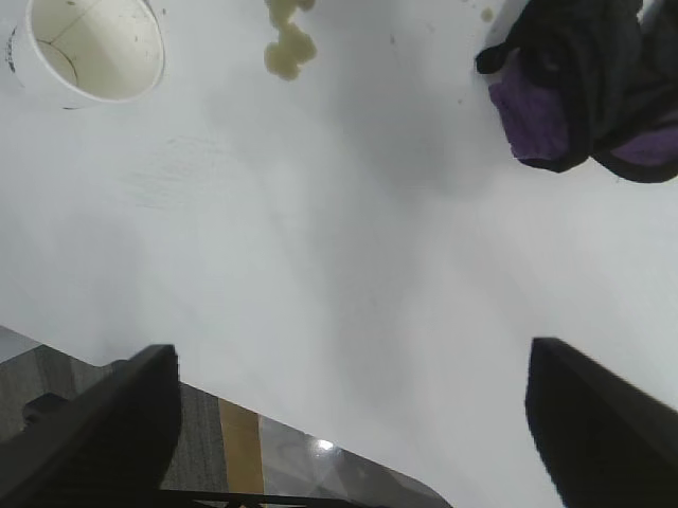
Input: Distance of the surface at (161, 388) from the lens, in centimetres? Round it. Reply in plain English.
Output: The distance between the lens and the surface at (161, 388) is 11 cm.
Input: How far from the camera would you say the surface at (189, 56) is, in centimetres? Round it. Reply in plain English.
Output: The surface at (189, 56) has a depth from the camera of 38 cm.
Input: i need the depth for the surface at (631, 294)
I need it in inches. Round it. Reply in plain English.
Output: From the lens, the surface at (631, 294) is about 11 in away.
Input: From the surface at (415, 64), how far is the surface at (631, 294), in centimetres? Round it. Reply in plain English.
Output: Measured point to point, the surface at (415, 64) and the surface at (631, 294) are 16 cm apart.
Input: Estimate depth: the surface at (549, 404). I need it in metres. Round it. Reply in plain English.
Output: Looking through the camera, the surface at (549, 404) is about 0.11 m away.
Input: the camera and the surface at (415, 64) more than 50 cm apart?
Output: No
